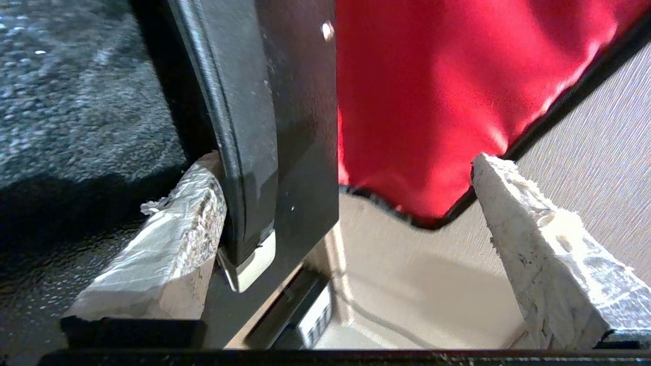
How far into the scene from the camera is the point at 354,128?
305 mm

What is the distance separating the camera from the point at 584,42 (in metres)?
0.17

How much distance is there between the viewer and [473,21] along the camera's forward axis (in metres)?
0.19

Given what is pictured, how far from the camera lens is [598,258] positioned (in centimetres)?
7.7

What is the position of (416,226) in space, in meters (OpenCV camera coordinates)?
(0.102, 0.046, 0.364)

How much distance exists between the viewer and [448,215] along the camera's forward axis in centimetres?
31.9

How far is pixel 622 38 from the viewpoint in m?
0.16

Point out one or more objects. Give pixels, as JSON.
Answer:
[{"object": "black case", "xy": [269, 126]}]

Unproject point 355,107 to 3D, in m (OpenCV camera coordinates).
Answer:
(0.026, -0.068, 0.286)

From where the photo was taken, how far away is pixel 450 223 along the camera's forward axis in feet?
1.10

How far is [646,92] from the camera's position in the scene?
0.571 ft
